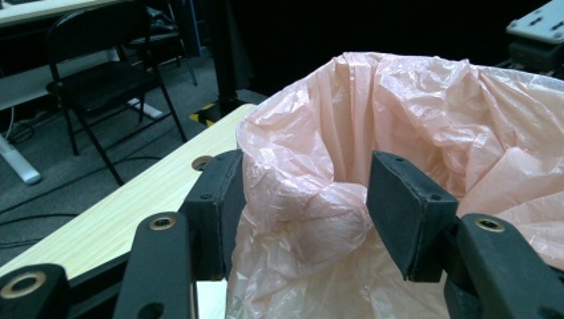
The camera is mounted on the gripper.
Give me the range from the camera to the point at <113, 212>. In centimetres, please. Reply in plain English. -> In camera coordinates, the point at <113, 212> has a depth of 50 cm.
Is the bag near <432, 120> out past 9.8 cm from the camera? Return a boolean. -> true
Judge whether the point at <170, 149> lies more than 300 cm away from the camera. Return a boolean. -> false
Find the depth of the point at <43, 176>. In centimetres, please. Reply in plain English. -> The point at <43, 176> sits 149 cm from the camera.
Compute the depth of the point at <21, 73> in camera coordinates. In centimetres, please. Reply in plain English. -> The range from the camera to the point at <21, 73> is 154 cm.
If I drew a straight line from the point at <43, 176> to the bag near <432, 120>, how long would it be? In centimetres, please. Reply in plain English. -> The bag near <432, 120> lies at a distance from the point at <43, 176> of about 187 cm.
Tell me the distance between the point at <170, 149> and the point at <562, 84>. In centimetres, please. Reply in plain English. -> Measured point to point, the point at <170, 149> and the point at <562, 84> are 168 cm apart.
